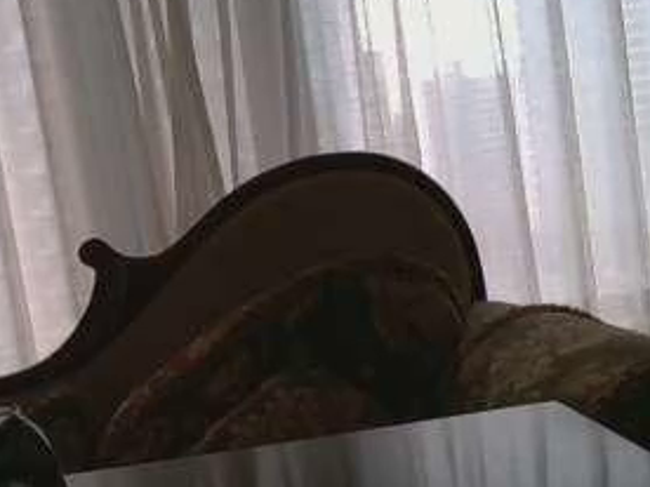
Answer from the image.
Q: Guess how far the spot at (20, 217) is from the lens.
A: About 8.0ft
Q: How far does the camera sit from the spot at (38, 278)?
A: About 8.0ft
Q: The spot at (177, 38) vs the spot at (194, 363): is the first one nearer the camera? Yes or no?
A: No
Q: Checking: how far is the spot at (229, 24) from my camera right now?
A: About 8.3ft
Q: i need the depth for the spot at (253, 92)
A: About 8.4ft
